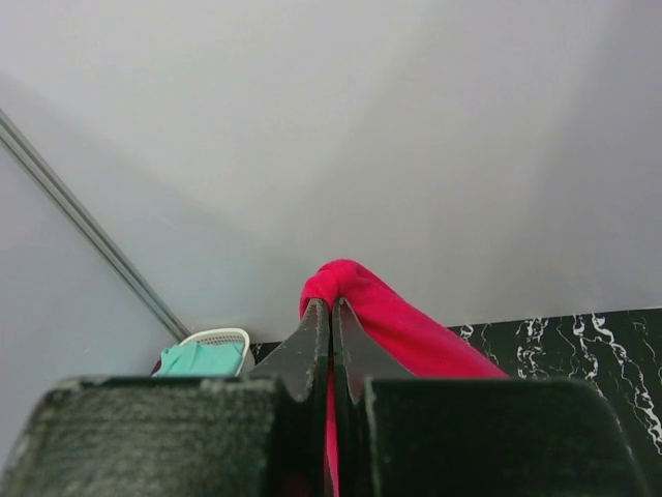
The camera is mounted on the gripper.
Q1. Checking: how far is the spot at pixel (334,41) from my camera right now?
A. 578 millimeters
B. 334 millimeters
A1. A

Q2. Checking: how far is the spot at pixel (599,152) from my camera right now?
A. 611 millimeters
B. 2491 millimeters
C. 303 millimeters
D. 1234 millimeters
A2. A

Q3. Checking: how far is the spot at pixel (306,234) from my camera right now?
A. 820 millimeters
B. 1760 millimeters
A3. A

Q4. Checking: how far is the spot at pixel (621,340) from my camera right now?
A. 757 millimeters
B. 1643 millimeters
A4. A

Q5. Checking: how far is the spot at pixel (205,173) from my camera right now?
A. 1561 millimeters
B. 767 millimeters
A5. B

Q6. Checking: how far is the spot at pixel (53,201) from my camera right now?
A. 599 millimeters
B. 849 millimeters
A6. B

